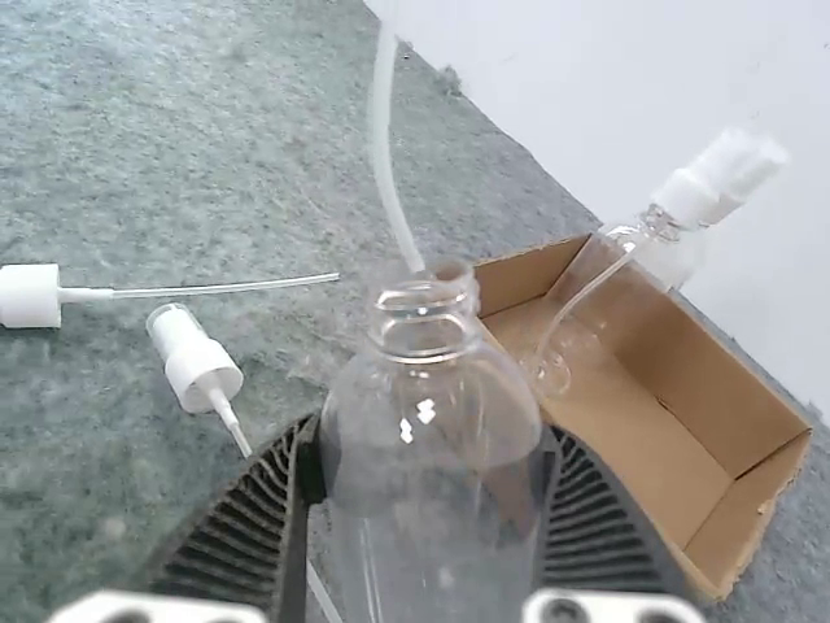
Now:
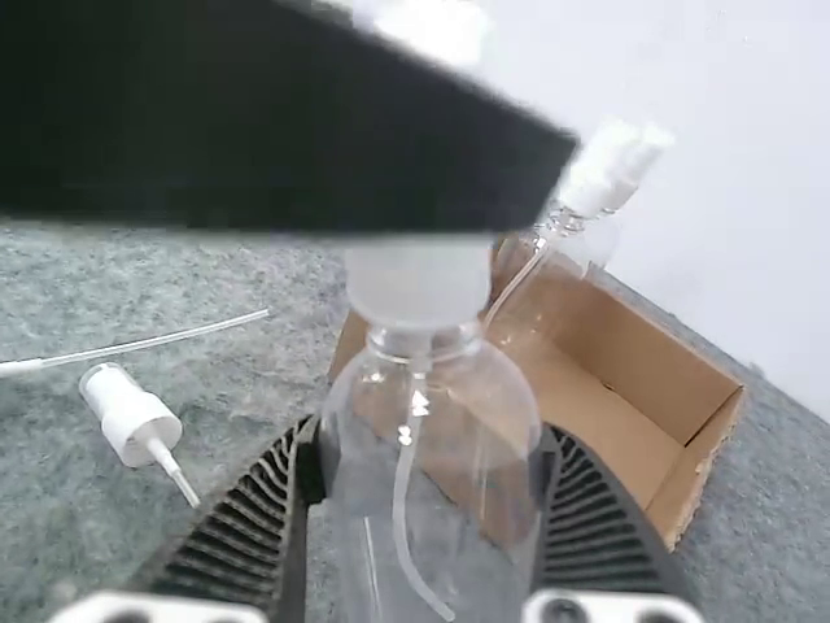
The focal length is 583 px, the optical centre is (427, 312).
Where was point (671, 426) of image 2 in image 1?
[723, 456]
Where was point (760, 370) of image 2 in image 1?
[817, 412]
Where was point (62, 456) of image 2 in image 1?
[123, 390]
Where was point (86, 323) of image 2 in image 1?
[156, 259]
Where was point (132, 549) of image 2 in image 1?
[182, 495]
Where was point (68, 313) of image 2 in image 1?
[139, 246]
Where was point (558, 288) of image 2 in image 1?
[630, 296]
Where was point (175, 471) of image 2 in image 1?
[233, 424]
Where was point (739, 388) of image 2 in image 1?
[807, 431]
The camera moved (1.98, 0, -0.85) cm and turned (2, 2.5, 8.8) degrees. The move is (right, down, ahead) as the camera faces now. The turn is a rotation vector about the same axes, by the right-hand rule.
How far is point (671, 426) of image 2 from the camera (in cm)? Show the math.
In image 1: (723, 456)
Lens distortion: small
With the camera's turn undone = (723, 456) rotated by (-2, -2.5, -8.8) degrees = (714, 430)
Parallax in x = 714 − 671 = 43 px
Pixels from centre = 714 − 427 = 287 px
Depth = (focal length × move right − pixels from centre × move ahead) ÷ parallax = (583 × 1.98 − 287 × (-0.85)) ÷ 43 = (1154.34 − (-243.95)) ÷ 43 = 1398.29 ÷ 43 = 32.5 cm
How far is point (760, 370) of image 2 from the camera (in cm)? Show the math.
In image 1: (817, 412)
Lens distortion: small
With the camera's turn undone = (817, 412) rotated by (-2, -2.5, -8.8) degrees = (795, 372)
Parallax in x = 795 − 760 = 35 px
Pixels from centre = 795 − 427 = 368 px
Depth = (focal length × move right − pixels from centre × move ahead) ÷ parallax = (583 × 1.98 − 368 × (-0.85)) ÷ 35 = (1154.34 − (-312.8)) ÷ 35 = 1467.14 ÷ 35 = 41.9 cm
